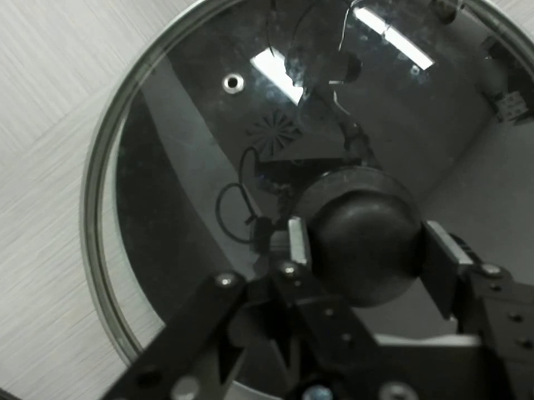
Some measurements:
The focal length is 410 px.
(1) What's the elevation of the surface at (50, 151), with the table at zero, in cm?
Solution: 0.0
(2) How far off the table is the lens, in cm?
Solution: 32.5
